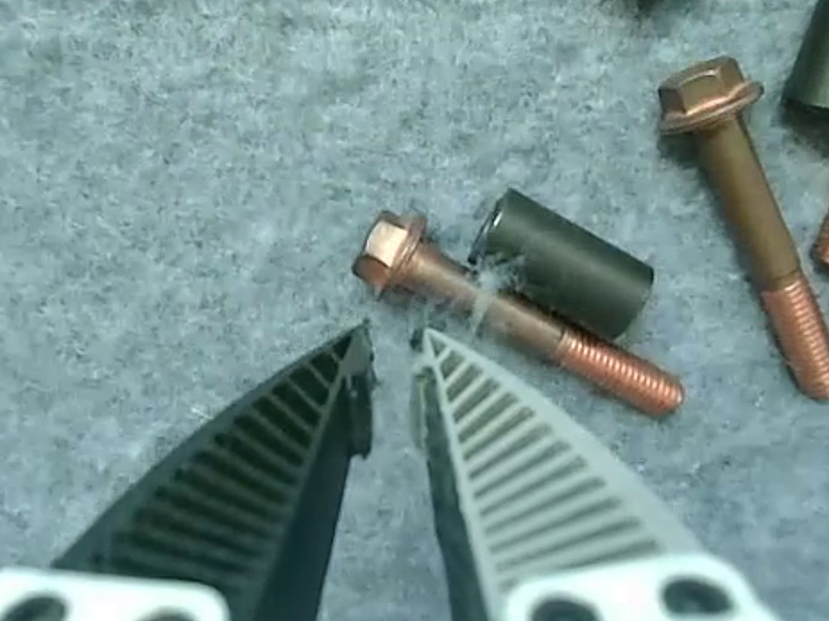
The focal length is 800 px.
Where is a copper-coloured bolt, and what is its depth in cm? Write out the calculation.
Location: (398, 258)
Opposite edges: (366, 241), (670, 376)
Apparent size = √((670 - 366)² + (376 - 241)²) = 333 px
Actual size ≈ 7.1 cm
Distance = focal length × actual size / apparent size = 800 × 7.1 / 333 = 17.1 cm
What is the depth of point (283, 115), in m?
0.18
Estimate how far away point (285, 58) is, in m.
0.17
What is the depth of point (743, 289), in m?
0.17
